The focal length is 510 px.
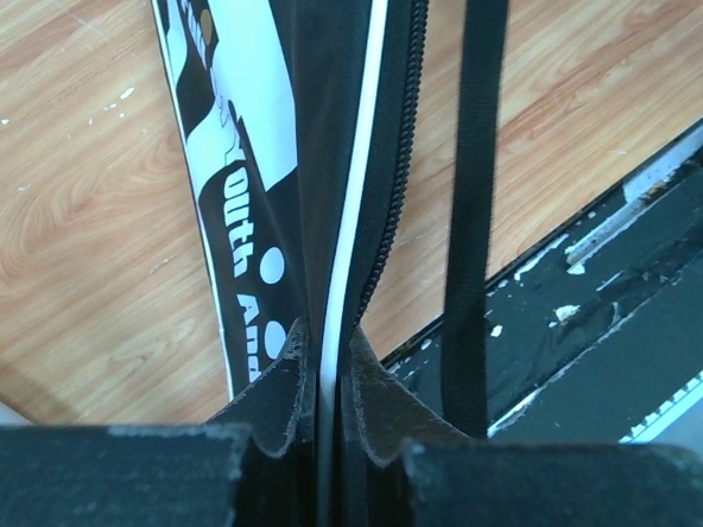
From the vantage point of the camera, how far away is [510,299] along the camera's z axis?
30.7 cm

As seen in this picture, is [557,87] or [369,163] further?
[557,87]

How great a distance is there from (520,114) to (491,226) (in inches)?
2.82

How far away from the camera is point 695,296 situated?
31.5cm

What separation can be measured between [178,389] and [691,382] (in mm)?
303

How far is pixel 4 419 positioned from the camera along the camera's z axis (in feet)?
0.79

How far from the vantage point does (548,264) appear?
12.25 inches

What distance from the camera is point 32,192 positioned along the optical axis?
283 millimetres

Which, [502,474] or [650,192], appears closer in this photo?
[502,474]

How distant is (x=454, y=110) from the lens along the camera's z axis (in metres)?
0.31

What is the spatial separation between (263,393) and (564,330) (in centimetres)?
26.0

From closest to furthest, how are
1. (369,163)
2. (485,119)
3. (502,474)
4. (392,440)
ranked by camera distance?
(502,474), (392,440), (369,163), (485,119)

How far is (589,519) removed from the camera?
3.2 centimetres

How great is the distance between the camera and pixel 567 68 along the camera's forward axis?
12.66 inches

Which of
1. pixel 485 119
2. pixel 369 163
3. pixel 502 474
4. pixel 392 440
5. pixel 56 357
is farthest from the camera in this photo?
pixel 485 119

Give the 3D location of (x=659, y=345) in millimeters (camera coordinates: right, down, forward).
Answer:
(185, 50, 311)

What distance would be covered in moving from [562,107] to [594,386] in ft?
0.56

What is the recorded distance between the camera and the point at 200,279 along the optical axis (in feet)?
0.95

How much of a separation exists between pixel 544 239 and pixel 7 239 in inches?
12.31

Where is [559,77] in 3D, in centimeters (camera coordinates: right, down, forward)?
(12.8, -11.4, 32.1)

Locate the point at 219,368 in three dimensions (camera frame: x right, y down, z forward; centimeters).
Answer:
(-7.5, 5.9, 28.6)

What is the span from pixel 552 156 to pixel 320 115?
0.25 meters

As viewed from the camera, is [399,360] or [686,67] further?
[686,67]
